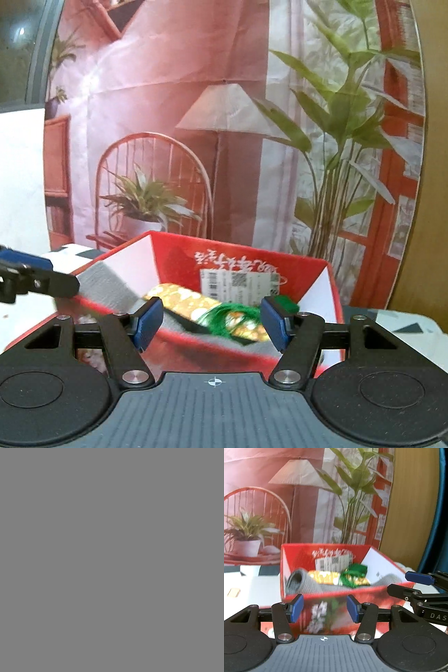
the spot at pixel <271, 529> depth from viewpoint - 21.6 inches
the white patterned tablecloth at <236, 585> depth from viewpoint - 13.4 inches
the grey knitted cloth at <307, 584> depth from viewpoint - 8.3 inches
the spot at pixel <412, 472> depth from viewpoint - 21.1 inches
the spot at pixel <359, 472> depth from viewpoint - 21.3 inches
